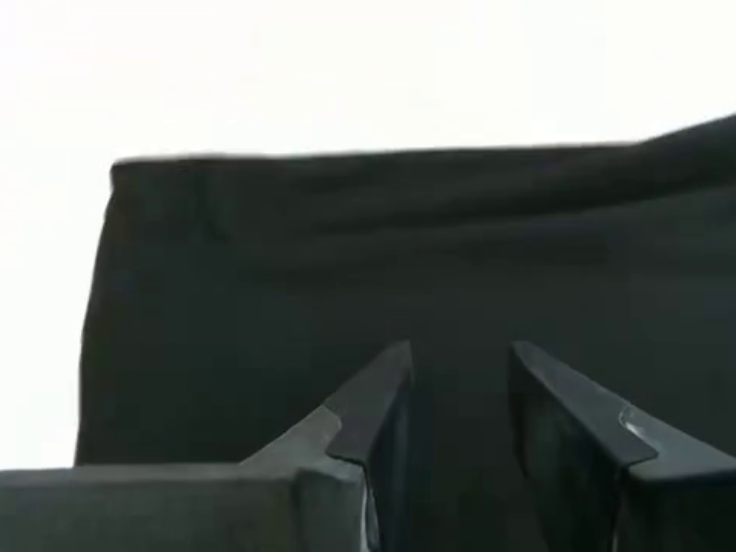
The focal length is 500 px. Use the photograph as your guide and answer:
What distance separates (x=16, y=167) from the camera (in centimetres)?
19.6

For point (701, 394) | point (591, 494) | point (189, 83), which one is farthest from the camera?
point (189, 83)

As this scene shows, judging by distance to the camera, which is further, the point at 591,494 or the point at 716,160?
the point at 716,160

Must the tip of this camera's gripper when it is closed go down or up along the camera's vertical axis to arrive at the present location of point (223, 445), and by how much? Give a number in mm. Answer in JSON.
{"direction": "down", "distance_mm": 31}

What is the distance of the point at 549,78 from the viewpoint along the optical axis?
0.720ft

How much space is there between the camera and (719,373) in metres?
0.158

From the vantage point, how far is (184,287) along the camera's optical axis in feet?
0.568

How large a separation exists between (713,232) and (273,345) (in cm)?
16.4

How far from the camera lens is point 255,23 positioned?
23.1 centimetres

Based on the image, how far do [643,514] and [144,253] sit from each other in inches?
6.66

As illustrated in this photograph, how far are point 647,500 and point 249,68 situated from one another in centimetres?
22.0

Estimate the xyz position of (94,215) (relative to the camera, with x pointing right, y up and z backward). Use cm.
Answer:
(-9.8, 2.2, -18.8)

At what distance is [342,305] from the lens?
0.557ft

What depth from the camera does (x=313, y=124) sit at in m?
0.206

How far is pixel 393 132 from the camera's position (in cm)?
20.4

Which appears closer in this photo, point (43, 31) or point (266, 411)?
point (266, 411)

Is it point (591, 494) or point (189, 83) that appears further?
point (189, 83)

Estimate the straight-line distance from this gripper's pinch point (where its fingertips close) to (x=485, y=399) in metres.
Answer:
0.056

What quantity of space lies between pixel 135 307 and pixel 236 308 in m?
0.033

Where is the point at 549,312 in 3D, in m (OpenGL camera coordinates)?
(0.063, -0.013, -0.168)

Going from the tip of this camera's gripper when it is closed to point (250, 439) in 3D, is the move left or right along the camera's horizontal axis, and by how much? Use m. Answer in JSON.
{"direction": "left", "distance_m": 0.056}

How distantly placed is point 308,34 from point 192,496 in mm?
231

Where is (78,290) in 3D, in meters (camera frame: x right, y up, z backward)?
(-0.097, -0.005, -0.176)

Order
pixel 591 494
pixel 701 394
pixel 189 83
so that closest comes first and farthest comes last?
1. pixel 591 494
2. pixel 701 394
3. pixel 189 83

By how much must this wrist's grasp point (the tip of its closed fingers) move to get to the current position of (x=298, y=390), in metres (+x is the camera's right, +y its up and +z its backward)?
(-0.042, -0.016, -0.051)

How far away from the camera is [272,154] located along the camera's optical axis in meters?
0.199

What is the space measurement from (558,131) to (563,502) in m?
0.172
